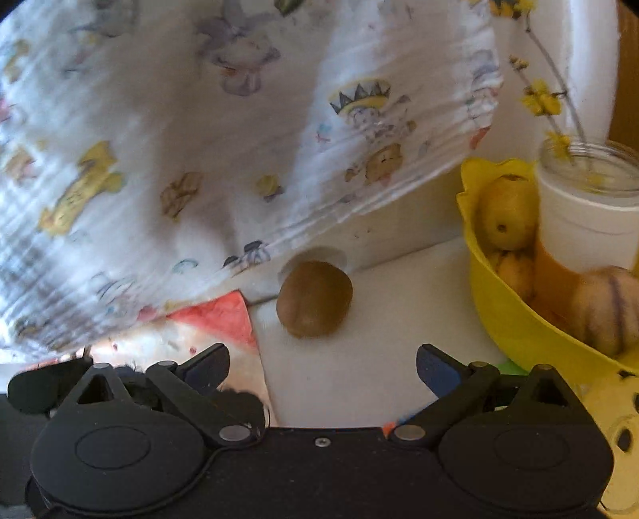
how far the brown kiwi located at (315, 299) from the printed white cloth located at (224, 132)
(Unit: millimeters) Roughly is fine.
131
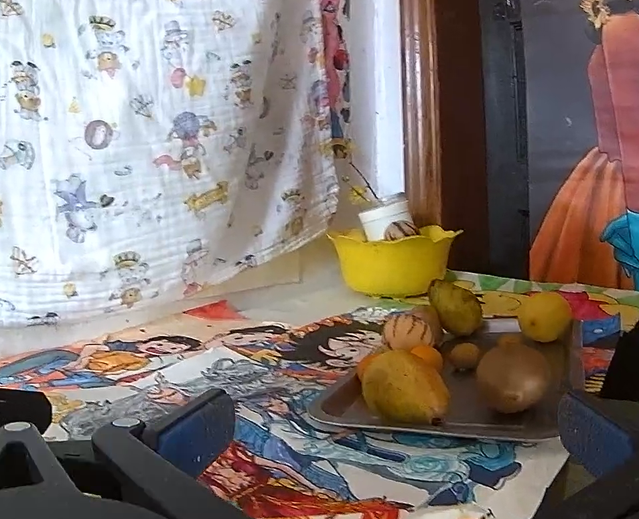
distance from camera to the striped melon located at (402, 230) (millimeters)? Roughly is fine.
719
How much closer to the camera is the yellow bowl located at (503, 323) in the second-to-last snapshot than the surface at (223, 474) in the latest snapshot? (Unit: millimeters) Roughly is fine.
120
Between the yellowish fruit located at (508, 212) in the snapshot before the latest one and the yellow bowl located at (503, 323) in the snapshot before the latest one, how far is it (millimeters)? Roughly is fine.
77
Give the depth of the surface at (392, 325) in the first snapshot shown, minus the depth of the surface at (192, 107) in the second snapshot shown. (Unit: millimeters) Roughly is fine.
-369
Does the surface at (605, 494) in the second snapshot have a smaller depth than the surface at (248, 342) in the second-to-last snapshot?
Yes
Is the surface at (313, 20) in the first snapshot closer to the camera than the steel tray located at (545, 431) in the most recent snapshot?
Yes
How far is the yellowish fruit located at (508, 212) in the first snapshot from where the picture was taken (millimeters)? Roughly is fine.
176
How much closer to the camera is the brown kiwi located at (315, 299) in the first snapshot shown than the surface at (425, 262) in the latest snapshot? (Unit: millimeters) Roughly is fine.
519
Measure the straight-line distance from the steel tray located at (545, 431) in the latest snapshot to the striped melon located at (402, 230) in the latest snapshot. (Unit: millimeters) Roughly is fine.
459
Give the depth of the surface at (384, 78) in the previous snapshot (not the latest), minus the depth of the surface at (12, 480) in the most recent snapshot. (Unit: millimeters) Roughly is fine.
67
